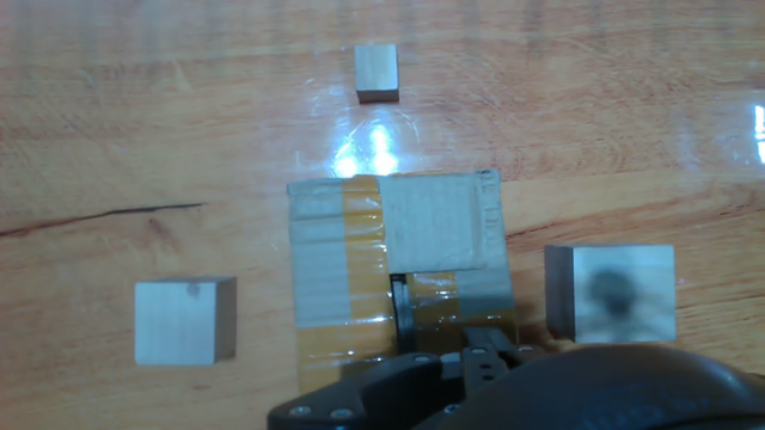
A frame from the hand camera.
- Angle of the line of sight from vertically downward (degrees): 2 deg
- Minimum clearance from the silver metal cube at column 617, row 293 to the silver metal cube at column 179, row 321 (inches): 8 inches
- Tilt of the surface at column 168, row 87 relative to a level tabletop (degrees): 0 deg
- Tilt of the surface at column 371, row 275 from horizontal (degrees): 1 deg
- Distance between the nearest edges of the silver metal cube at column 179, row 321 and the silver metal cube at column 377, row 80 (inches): 6 inches
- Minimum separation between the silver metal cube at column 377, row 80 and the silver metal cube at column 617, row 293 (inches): 6 inches
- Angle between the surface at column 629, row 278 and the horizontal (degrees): 1 deg
